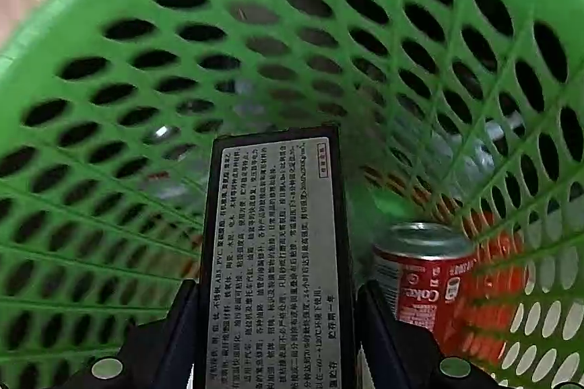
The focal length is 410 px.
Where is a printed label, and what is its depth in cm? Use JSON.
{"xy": [275, 322], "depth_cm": 10.4}
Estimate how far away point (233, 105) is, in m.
0.19
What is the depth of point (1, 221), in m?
0.13
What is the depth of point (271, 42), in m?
0.17
